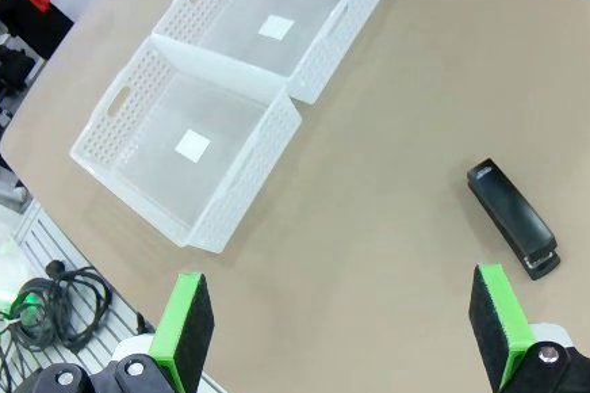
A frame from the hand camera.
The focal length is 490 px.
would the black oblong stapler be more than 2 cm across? Yes
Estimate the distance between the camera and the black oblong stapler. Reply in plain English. 38.1 cm from the camera.
